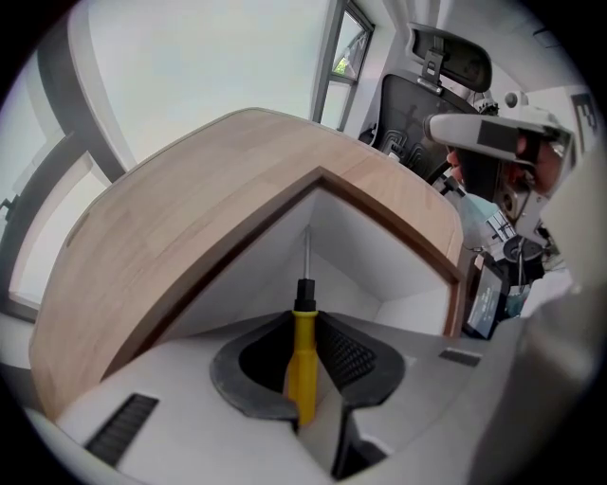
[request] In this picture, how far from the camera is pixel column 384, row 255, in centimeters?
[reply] The depth is 9.3 centimeters.
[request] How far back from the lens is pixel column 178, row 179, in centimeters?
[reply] Estimated at 19.8 centimeters.
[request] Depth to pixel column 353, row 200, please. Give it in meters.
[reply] 0.080 meters, roughly.
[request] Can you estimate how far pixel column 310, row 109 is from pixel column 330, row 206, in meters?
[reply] 1.695 meters
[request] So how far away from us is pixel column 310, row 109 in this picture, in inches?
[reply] Maybe 45.0 inches.
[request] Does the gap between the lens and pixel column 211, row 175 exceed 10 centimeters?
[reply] Yes
